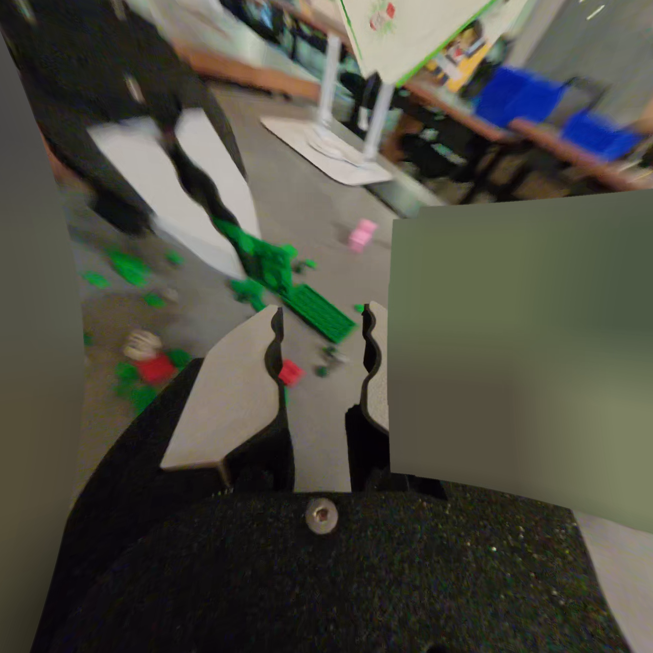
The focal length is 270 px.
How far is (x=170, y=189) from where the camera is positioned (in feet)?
0.478

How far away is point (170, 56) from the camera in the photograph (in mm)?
150

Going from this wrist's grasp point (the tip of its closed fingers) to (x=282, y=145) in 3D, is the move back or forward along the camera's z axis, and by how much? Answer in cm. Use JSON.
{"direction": "forward", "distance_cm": 32.2}

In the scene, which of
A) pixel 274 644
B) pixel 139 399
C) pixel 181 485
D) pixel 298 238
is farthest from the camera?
pixel 298 238

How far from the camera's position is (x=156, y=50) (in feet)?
0.477

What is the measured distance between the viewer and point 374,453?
75mm

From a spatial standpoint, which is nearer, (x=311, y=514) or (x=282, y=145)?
(x=311, y=514)

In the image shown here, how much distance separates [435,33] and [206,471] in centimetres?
45.8

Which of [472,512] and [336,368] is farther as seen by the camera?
[336,368]

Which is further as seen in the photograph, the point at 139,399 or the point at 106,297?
the point at 106,297

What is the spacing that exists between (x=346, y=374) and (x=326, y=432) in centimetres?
5.0

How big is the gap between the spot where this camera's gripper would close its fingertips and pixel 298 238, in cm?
19.3

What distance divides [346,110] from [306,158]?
359.4 cm

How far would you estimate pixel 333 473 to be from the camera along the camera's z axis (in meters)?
0.167

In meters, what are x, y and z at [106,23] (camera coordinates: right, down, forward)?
(-0.106, -0.146, 0.132)

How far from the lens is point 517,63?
272.9cm

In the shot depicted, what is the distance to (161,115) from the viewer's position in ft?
0.497

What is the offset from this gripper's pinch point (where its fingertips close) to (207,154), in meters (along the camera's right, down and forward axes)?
(-0.068, -0.091, 0.016)

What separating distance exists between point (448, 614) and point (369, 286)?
27.4 cm

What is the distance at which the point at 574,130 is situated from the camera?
3.886 feet

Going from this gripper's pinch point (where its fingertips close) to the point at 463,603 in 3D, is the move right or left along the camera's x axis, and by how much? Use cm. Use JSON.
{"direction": "right", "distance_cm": 2.1}

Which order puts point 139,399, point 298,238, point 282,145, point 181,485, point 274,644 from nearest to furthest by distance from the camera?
1. point 274,644
2. point 181,485
3. point 139,399
4. point 298,238
5. point 282,145

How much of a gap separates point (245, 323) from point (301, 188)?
343 millimetres

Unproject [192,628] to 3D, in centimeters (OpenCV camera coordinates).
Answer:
(-1.9, 4.2, 3.8)

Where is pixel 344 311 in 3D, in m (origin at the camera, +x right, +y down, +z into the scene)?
(0.017, -0.014, 0.261)

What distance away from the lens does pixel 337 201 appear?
40.1 cm

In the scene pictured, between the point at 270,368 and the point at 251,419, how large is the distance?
2.6cm
